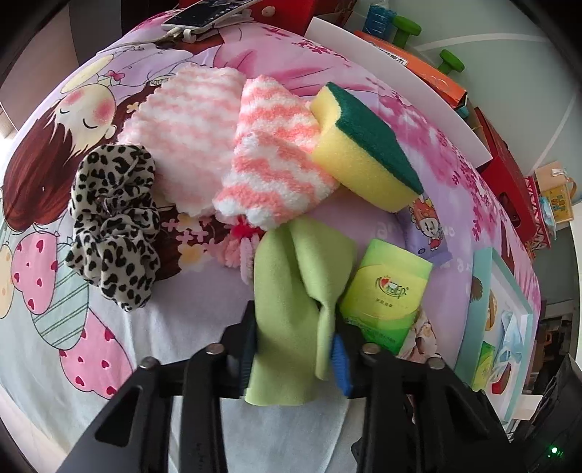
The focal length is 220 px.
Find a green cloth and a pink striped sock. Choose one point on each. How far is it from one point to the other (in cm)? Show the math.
Green cloth: at (287, 291), depth ~ 9.9 cm
Pink striped sock: at (276, 164), depth ~ 9.8 cm
Offset across the image ~ 5.9 cm
Depth offset = 9.9 - 9.8 = 0.1 cm
Total distance = sqrt(offset across the image**2 + depth offset**2) = sqrt(5.9**2 + 0.1**2) = 5.9 cm
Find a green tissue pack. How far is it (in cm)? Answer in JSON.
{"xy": [386, 291], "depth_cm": 12.3}
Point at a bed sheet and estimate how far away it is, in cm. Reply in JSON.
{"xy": [120, 346], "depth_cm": 9.4}
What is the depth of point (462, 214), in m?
0.220
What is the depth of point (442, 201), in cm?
20.8
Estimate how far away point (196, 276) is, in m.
0.118
